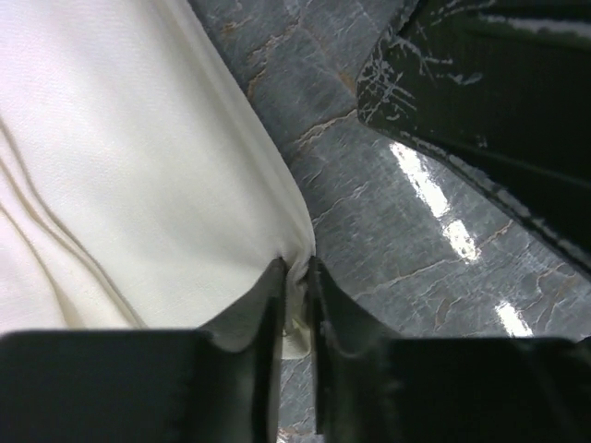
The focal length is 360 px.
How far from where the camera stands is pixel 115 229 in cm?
14.5

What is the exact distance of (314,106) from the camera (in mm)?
137

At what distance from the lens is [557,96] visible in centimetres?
4.6

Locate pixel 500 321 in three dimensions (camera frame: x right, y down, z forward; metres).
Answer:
(0.088, 0.044, 0.159)

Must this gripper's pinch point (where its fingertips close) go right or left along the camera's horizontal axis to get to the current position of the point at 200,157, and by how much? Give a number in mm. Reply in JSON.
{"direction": "left", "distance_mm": 36}

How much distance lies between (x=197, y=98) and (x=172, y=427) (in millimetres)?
120

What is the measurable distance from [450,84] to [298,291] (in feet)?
0.339

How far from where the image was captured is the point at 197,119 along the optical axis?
0.133 m

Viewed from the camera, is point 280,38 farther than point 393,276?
No

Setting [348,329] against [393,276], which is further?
[393,276]

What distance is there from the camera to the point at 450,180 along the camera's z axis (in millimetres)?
142

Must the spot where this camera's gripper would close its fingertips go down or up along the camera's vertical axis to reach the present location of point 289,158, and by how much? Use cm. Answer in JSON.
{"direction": "up", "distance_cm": 4.4}

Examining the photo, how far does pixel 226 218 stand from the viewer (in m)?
0.142

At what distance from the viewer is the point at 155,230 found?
5.71 inches

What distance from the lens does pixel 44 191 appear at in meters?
0.142

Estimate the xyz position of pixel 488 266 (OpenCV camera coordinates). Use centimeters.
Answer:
(7.9, 1.8, 15.2)

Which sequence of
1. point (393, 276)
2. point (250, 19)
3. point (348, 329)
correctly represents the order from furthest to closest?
point (393, 276)
point (250, 19)
point (348, 329)

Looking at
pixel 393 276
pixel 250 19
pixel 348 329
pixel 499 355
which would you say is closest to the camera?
pixel 499 355

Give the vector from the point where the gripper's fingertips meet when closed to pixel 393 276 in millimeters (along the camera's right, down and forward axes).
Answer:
(41, 4, 5)

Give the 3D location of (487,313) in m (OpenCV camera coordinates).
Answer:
(0.082, 0.040, 0.158)

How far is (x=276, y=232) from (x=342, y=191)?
3.1 centimetres

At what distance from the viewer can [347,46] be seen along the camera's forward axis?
13.0 centimetres

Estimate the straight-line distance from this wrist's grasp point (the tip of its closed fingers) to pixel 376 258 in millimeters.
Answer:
34

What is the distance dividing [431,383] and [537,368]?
0.010 m

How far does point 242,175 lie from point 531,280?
128mm
